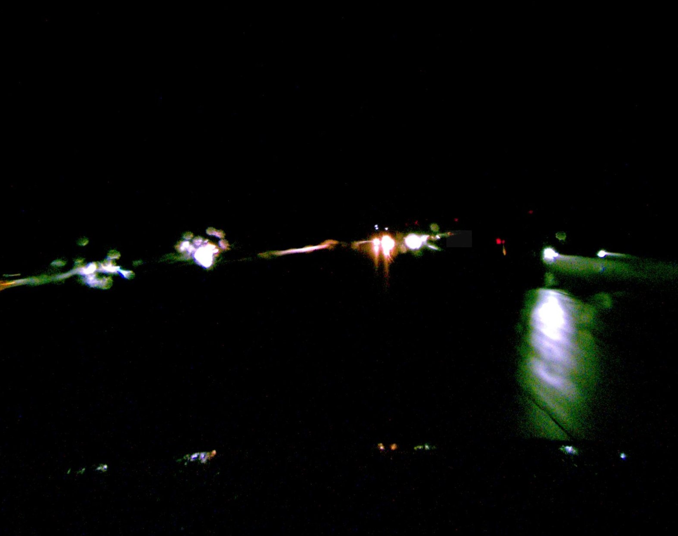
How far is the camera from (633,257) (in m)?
14.8

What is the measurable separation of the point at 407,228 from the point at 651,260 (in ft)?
47.8

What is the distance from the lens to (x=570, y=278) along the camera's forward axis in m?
14.2

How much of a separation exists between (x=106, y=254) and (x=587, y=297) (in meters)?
34.7

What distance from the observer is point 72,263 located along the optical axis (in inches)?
1114

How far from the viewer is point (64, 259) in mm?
27559

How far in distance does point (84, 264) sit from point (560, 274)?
3116 cm

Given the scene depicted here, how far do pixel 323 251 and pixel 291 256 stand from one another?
12862mm

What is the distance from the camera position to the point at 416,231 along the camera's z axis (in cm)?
413

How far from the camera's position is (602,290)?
11.2 metres

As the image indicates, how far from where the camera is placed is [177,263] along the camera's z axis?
3143 cm

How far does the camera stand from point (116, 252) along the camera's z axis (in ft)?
117

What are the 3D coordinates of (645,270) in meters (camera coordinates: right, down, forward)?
(11.61, 0.08, 14.12)

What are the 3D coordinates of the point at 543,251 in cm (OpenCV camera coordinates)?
(799, -66, 1471)

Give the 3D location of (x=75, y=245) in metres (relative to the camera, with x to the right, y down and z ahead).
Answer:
(-18.41, -1.74, 29.10)

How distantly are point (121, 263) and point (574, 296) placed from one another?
1123 inches

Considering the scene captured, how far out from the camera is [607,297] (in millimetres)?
10112
